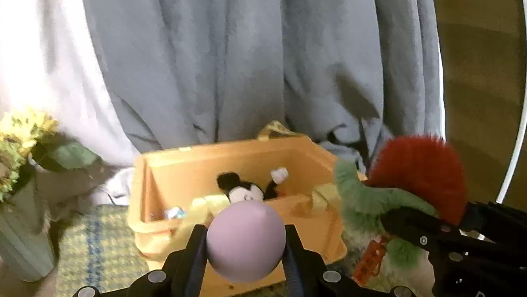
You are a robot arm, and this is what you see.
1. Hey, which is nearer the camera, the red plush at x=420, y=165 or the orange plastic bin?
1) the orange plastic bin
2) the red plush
2) the red plush
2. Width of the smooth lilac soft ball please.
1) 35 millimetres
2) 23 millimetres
1) 35 millimetres
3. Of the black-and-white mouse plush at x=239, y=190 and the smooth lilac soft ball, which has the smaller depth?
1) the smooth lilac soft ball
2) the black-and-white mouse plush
1) the smooth lilac soft ball
